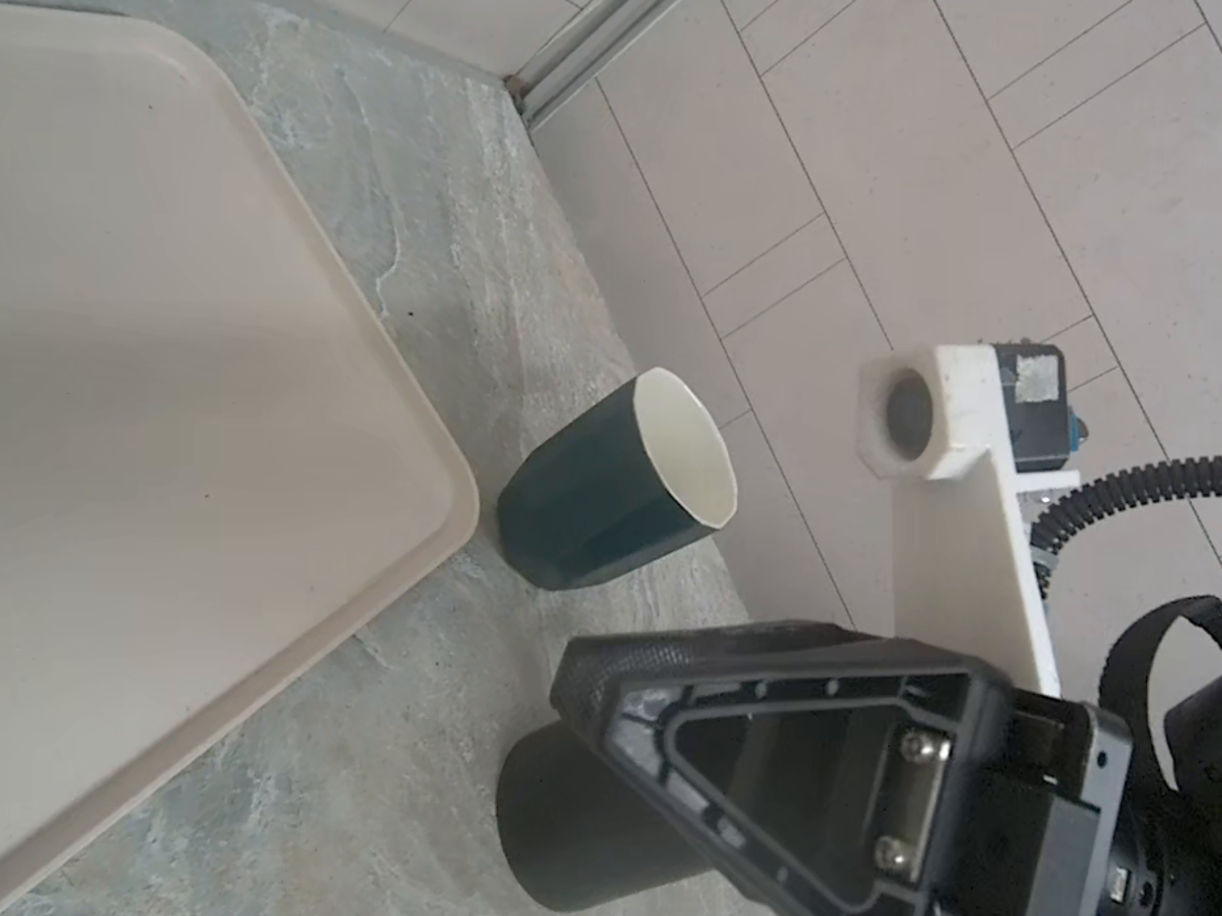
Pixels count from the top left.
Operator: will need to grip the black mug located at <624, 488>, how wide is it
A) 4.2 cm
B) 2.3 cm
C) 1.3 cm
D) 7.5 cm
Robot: D
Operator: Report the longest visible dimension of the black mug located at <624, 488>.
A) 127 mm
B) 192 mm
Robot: A
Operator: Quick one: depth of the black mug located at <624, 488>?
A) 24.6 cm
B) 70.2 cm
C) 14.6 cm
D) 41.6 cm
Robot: D
